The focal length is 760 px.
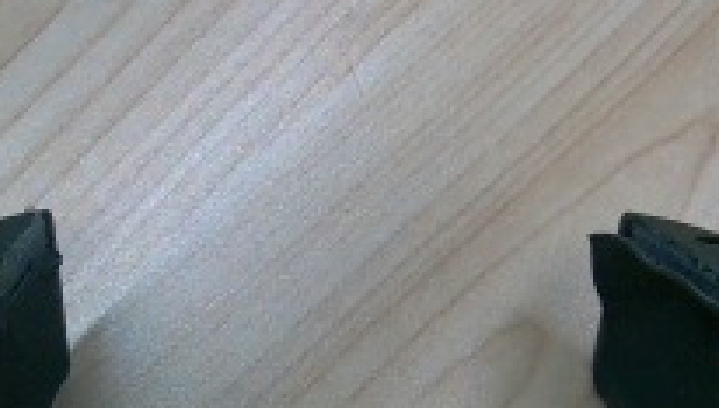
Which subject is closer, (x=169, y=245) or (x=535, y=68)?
(x=169, y=245)

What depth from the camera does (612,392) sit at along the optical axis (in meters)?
0.100

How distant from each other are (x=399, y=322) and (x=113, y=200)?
0.046 m

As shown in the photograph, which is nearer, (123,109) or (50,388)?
(50,388)

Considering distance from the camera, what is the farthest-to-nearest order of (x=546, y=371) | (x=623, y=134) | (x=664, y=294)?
(x=623, y=134)
(x=546, y=371)
(x=664, y=294)

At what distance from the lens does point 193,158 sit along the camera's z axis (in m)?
0.117

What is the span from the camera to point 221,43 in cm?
12.9

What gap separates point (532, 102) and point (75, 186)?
0.074 metres

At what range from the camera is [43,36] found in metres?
0.127

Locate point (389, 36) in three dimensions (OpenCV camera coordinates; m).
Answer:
(0.005, -0.028, 0.133)

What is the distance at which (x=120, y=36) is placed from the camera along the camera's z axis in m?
0.128

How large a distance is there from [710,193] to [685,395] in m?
0.050

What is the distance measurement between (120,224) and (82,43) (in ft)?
0.119

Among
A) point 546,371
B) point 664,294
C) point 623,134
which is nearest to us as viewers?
point 664,294

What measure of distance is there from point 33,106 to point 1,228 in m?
0.041

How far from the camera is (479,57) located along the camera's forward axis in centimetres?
13.3

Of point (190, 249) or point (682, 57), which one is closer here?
point (190, 249)

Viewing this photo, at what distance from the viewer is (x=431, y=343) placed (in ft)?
0.346

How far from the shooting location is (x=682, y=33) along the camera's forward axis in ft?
0.456

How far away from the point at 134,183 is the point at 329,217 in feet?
0.099

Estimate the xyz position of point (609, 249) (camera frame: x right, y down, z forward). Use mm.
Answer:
(30, 6, 94)

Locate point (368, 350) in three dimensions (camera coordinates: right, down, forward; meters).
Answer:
(0.001, 0.020, 0.104)

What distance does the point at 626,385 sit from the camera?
0.092 meters
